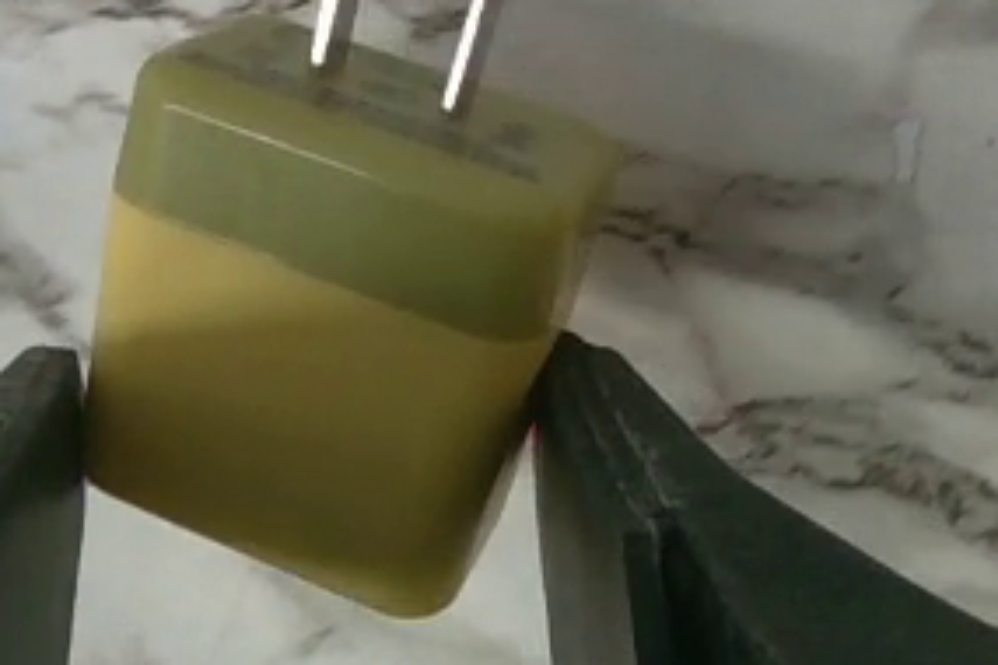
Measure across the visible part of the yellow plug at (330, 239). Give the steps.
Real span ≈ 4.0 cm
Opposite edges: (115, 168), (564, 317)
Span in pixels = √((564 − 115)² + (317 − 168)²) = 473 px
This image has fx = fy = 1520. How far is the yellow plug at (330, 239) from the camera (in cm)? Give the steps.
Depth = focal length × real span / span in pixels = 1520 × 4.0 / 473 = 12.9 cm
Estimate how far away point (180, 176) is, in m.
0.128
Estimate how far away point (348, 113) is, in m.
0.125
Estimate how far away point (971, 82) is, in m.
0.140
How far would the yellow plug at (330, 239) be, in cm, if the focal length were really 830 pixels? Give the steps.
Depth = focal length × real span / span in pixels = 830 × 4.0 / 473 = 7.0 cm
